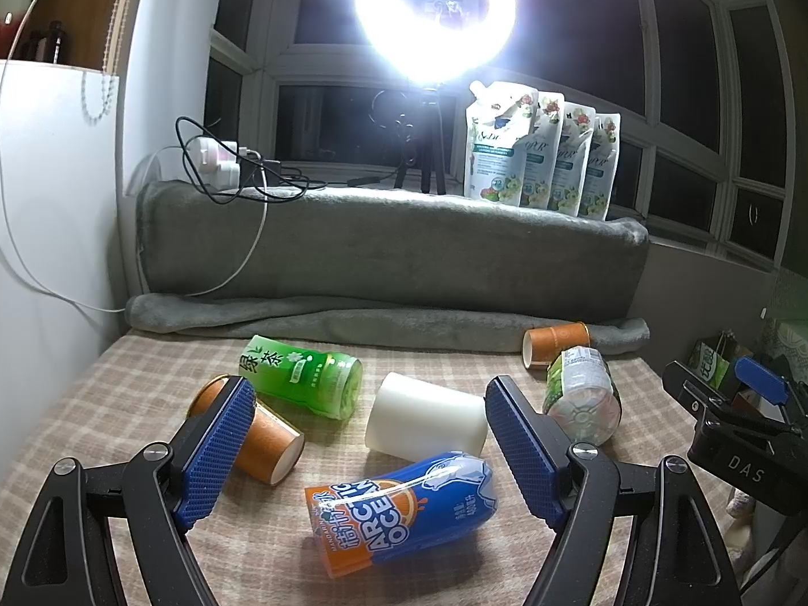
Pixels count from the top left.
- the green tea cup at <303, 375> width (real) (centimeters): 5.5
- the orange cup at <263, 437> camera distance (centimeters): 23.5
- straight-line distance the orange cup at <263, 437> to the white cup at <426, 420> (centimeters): 12.5
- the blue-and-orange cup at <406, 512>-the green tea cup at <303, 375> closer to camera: blue-and-orange cup
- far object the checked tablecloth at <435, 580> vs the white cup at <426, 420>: white cup
